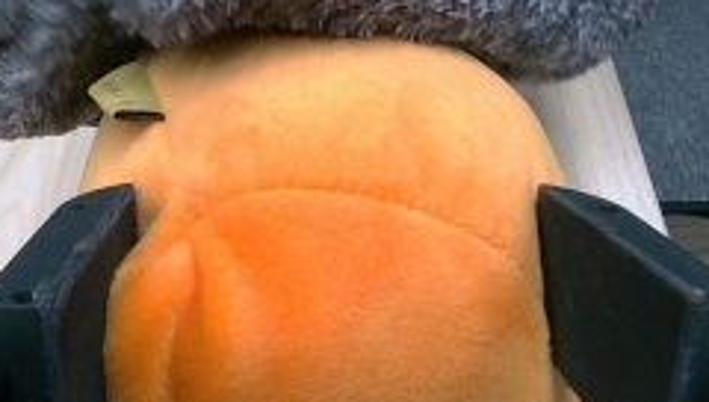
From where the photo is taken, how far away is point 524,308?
8.9 cm

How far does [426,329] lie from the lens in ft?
0.273

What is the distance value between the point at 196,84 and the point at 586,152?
0.175 metres

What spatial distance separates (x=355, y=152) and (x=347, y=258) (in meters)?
0.014

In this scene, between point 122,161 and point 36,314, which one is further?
point 122,161

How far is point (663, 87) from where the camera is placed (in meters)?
1.126

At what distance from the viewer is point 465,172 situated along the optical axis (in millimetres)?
91

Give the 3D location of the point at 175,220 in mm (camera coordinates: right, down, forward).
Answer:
(-24, 3, 84)

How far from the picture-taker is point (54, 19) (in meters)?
0.105

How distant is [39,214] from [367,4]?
0.601ft

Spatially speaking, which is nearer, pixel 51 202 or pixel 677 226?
pixel 51 202

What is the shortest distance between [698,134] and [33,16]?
112.3cm

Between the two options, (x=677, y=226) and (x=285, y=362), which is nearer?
(x=285, y=362)

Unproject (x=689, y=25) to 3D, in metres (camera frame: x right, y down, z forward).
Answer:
(0.591, -0.314, 1.207)

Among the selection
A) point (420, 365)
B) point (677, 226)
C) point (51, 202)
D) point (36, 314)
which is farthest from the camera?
point (677, 226)

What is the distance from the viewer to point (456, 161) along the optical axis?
91mm

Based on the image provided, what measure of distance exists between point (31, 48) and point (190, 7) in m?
0.034

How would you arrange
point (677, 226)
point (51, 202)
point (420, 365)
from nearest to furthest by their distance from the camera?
1. point (420, 365)
2. point (51, 202)
3. point (677, 226)

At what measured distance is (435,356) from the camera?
3.25 inches

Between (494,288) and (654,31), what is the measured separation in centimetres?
127.1

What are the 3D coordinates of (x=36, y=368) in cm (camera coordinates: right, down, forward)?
(-3.2, 1.7, 6.2)

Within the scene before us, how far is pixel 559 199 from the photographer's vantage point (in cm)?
9.4

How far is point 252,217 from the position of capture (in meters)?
0.083
